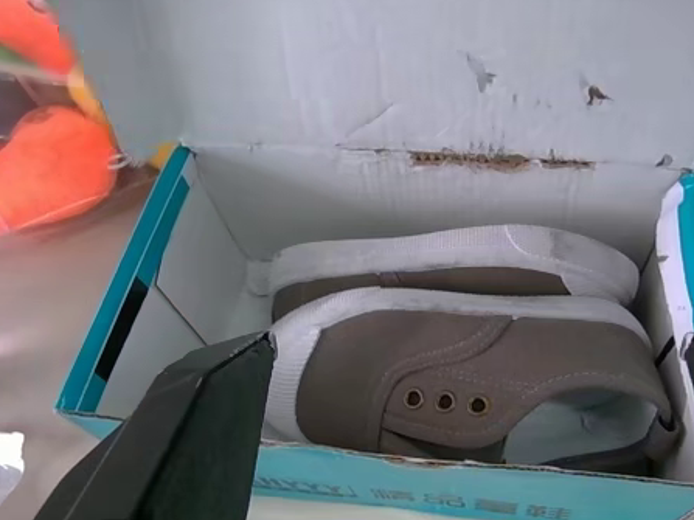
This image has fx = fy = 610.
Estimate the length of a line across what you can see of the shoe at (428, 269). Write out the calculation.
Actual size ≈ 18.0 cm
Edge pixels: (249, 277), (632, 262)
Size in the image = √((632 - 249)² + (277 - 262)²) = 383 px
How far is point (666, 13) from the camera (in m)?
0.19
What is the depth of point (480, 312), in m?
0.22
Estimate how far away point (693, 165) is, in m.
0.23
